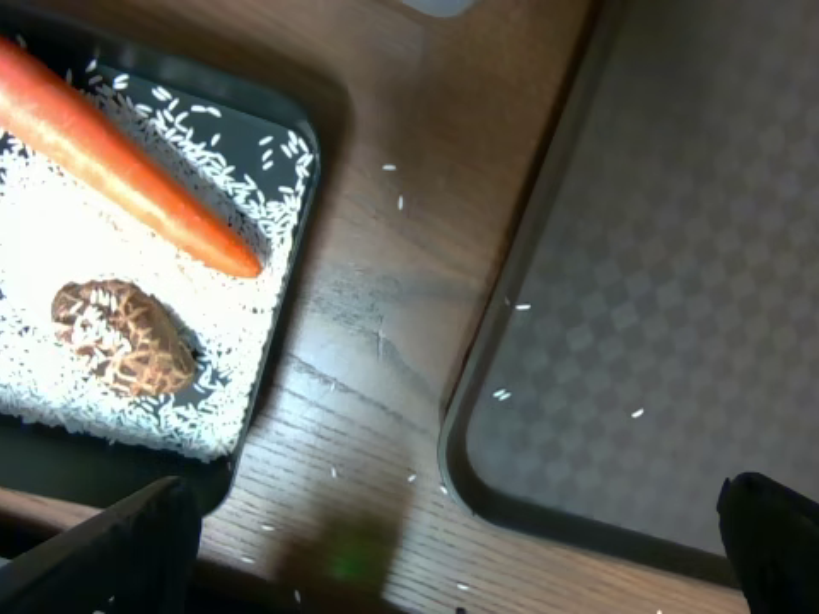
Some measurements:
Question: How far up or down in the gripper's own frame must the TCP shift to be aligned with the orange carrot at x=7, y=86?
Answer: up: 56 millimeters

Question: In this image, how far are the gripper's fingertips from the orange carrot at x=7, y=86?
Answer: 235 millimeters

